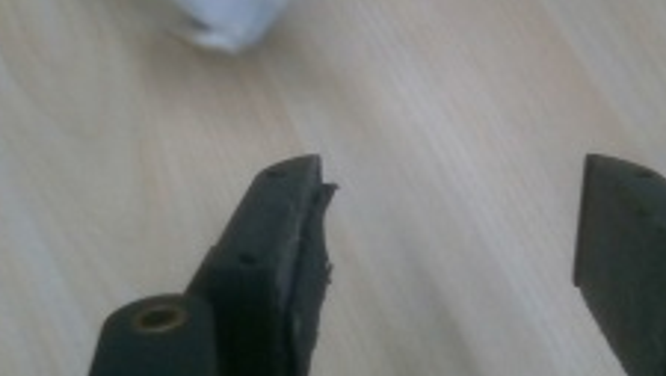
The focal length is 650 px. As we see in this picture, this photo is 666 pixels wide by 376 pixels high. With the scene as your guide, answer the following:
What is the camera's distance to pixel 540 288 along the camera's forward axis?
15.7 cm

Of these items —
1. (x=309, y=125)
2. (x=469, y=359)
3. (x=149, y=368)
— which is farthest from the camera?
(x=309, y=125)

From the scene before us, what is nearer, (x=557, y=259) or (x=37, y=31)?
(x=557, y=259)

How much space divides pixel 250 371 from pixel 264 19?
0.415 feet

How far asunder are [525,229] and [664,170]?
0.043 meters

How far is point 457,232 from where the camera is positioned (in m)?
0.163

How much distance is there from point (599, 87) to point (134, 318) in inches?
5.86

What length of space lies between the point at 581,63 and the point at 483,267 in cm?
6.7

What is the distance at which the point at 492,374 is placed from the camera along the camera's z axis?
15.1cm

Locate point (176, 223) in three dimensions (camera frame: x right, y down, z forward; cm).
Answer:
(-3.9, 0.9, 16.5)

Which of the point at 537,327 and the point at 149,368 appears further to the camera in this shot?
the point at 537,327

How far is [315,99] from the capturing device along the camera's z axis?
17.5 centimetres

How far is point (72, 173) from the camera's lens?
6.71 inches

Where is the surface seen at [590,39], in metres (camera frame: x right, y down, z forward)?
(0.075, -0.043, 0.180)

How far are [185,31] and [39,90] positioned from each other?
1.62 inches

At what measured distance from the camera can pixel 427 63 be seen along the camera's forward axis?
0.585 feet

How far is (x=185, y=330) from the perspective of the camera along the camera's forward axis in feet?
0.219

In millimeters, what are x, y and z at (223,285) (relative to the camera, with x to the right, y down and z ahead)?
(-12, 11, 73)

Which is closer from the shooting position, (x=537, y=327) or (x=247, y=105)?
(x=537, y=327)

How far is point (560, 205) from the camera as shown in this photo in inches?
6.46

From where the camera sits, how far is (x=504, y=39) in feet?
0.591

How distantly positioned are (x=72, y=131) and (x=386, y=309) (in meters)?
0.094

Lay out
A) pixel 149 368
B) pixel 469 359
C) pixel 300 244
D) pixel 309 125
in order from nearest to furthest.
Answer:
pixel 149 368 < pixel 300 244 < pixel 469 359 < pixel 309 125
